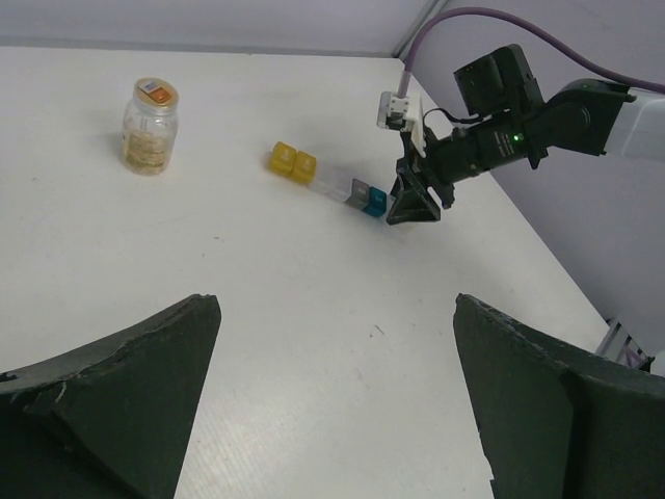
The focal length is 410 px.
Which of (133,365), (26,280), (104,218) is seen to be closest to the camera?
(133,365)

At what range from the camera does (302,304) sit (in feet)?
1.50

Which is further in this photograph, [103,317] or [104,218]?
[104,218]

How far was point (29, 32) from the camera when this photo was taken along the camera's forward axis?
46.7 centimetres

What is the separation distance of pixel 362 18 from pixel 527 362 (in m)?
0.82

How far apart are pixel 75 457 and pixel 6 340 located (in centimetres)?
31.8

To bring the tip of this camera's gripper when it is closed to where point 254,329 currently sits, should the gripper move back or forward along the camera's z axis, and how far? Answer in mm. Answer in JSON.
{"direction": "forward", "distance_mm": 265}

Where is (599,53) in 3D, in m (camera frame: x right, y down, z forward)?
(0.455, -0.342, 0.688)

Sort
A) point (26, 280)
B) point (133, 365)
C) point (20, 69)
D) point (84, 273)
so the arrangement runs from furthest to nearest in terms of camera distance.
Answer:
point (20, 69) > point (84, 273) > point (26, 280) > point (133, 365)

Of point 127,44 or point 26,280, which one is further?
point 127,44

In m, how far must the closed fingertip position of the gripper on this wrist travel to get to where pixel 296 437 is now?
0.28

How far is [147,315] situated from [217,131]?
26.5 cm

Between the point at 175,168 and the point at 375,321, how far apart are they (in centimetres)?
29.5

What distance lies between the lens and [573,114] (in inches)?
15.59

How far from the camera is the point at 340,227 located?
546 millimetres

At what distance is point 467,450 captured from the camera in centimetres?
46.4

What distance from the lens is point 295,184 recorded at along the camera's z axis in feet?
1.79

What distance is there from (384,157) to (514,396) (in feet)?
2.01

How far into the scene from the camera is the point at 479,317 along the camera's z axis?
12.2cm

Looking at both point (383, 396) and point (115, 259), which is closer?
point (115, 259)

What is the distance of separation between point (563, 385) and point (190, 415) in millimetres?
103

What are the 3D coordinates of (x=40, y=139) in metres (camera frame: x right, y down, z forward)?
(-0.294, -0.114, 0.404)

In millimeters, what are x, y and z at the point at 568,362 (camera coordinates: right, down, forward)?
(49, 22, 83)

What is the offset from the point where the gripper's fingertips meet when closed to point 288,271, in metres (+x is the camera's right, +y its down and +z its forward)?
(-0.051, 0.003, 0.319)

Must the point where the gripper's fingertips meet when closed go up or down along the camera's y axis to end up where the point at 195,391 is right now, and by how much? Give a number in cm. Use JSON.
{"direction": "down", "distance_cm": 2.6}

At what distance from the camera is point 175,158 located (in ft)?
1.55

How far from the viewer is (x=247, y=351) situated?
399 mm
